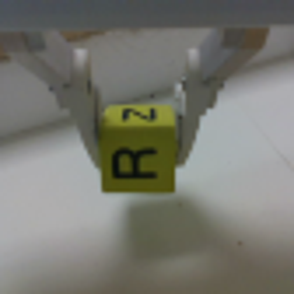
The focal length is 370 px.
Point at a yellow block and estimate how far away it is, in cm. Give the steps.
Position in the image: (138, 141)
Edge pixels: (99, 148), (173, 148)
Size in pixels = 173 - 99 = 74 px
Real size ≈ 3.5 cm
Distance from the camera = focal length * real size / size in pixels = 370 * 3.5 / 74 = 17.5 cm
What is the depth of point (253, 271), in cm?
17.4
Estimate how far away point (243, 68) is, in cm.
30.2
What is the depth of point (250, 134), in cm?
24.3
